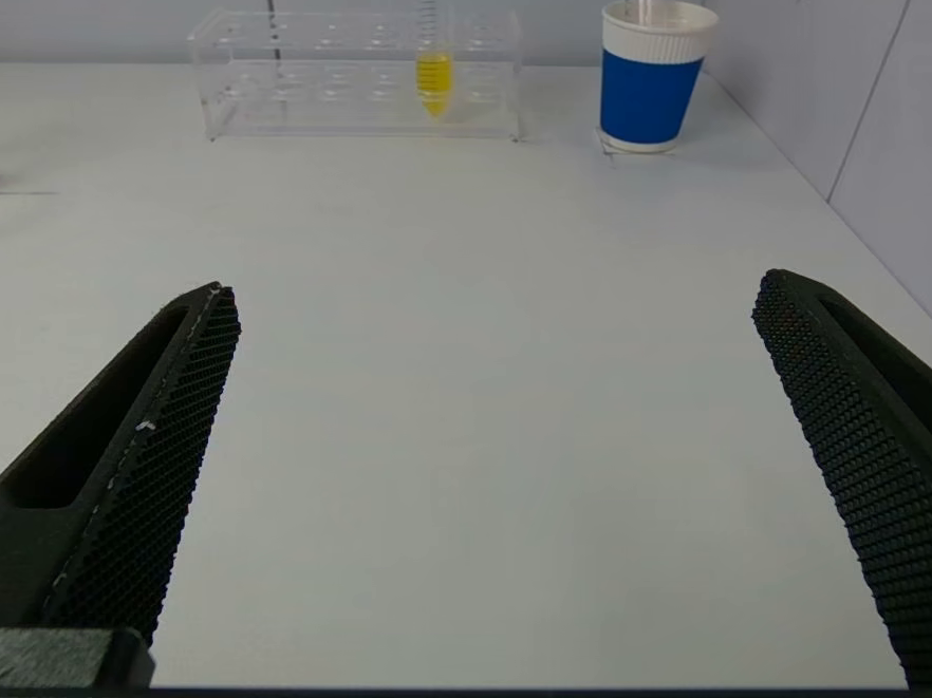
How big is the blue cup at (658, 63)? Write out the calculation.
True size ≈ 10.7 cm
Endpoints: (656, 151), (660, 1)
Size in the image = √((660 - 656)² + (151 - 1)²) = 150 px
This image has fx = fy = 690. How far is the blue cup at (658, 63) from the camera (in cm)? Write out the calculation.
Distance = focal length · true size / size in the image = 690 · 10.7 / 150 = 49.2 cm
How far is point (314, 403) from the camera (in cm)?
30.1
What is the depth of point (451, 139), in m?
0.52
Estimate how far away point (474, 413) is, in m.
0.30
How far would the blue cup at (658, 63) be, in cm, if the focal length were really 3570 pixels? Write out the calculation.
Distance = focal length · true size / size in the image = 3570 · 10.7 / 150 = 254.7 cm
